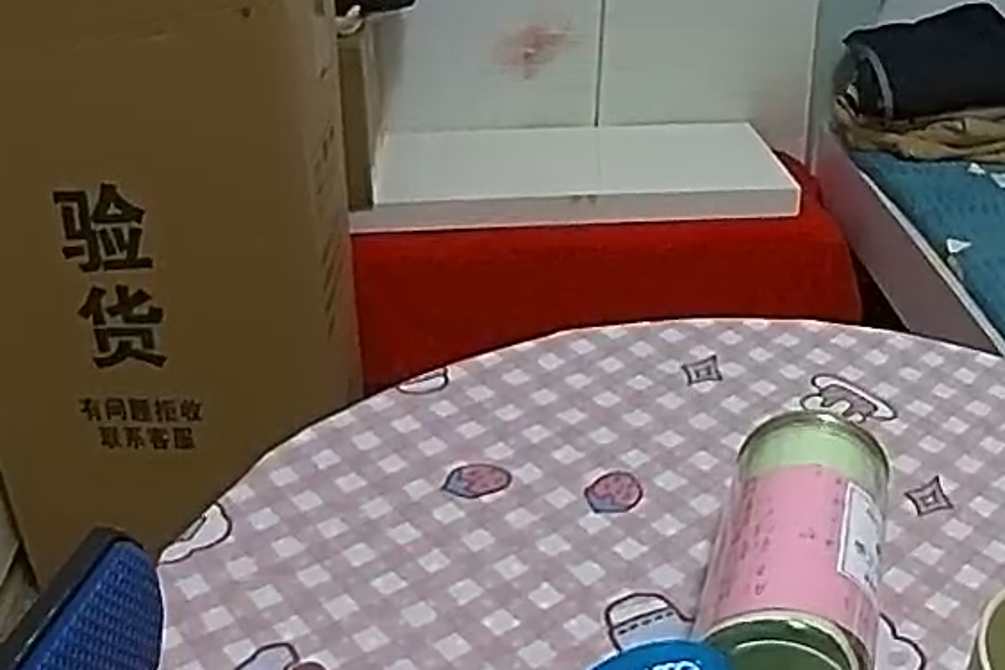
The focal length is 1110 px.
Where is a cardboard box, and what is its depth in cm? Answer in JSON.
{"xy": [131, 115], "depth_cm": 106.9}
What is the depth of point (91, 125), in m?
1.071
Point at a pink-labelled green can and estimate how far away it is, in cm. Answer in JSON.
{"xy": [795, 551], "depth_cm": 38.8}
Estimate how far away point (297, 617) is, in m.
0.441
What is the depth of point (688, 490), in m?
0.529
